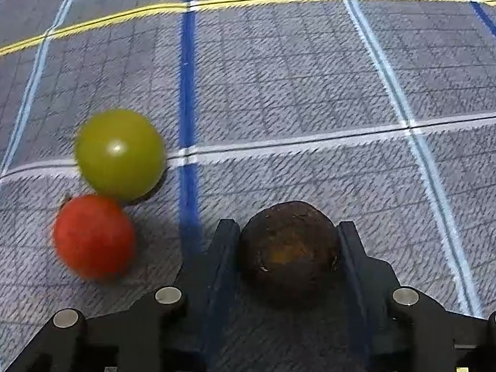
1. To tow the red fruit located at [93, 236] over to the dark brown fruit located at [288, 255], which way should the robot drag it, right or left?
right
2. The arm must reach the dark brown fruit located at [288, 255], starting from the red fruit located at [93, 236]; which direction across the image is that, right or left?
right
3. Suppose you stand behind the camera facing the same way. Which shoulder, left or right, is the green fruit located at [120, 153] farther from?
right
